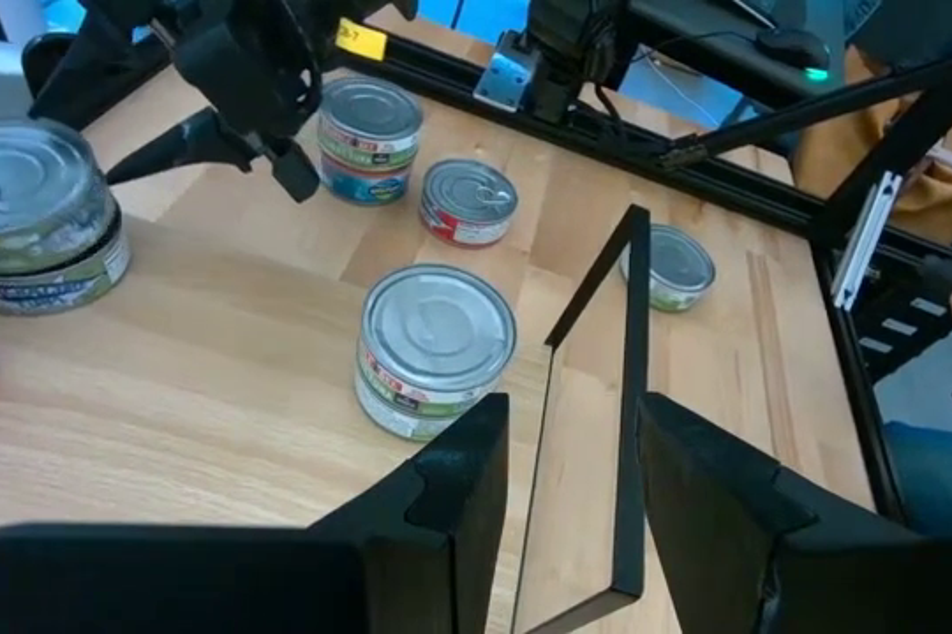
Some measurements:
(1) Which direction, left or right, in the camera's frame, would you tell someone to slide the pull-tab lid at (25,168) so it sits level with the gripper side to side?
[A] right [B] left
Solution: A
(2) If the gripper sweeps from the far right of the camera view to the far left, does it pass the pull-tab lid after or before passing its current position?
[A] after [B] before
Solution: A
